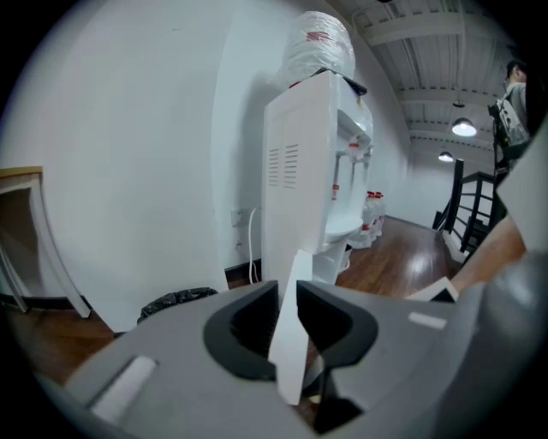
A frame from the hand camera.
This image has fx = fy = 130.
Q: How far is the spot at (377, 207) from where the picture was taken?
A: 1005 mm
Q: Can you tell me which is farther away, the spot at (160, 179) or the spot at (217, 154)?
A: the spot at (217, 154)
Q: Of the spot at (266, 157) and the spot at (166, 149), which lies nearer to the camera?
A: the spot at (166, 149)
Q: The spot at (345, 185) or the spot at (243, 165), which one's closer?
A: the spot at (345, 185)
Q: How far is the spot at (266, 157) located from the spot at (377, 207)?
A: 1133 mm
